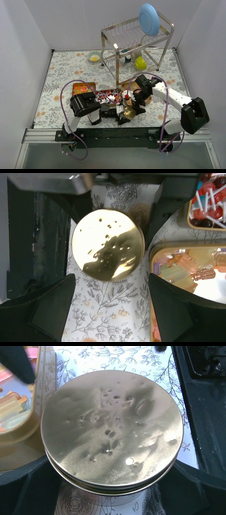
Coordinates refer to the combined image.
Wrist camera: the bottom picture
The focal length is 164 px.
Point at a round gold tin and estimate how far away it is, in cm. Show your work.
Position in the image: (112, 427)
Edges: (42, 428), (183, 428)
Apparent size = 183 - 42 = 141 px
Real size ~ 7.7 cm
Distance = focal length * real size / apparent size = 164 * 7.7 / 141 = 9.0 cm
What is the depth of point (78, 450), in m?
0.082
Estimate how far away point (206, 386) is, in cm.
20.7
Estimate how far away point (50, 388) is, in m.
0.161
